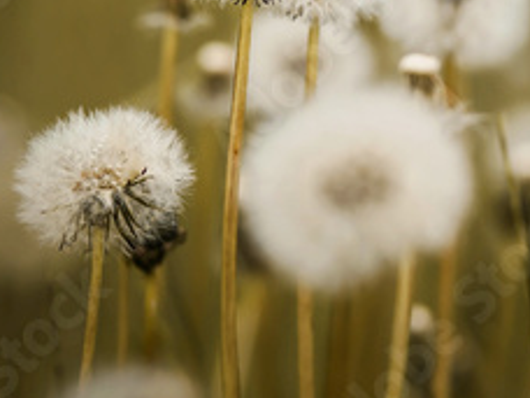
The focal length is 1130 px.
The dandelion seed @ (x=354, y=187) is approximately 4.5 cm in width.
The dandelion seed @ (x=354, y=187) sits 22.4 cm from the camera.
